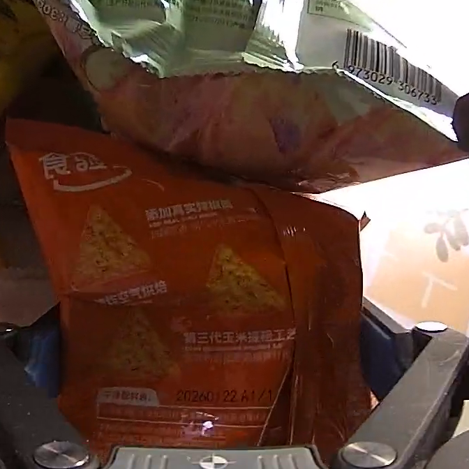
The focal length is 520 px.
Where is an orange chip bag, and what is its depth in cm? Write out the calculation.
Position in the image: (211, 302)
Edges: (54, 287), (361, 287)
Size in the image = 361 − 54 = 307 px
Physical size ≈ 7.3 cm
Distance = focal length × physical size / size in the image = 520 × 7.3 / 307 = 12.4 cm
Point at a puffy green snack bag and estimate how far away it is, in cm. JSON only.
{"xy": [231, 63], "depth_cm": 11.6}
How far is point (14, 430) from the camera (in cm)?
6.4
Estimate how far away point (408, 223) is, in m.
0.245
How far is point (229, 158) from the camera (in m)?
0.132
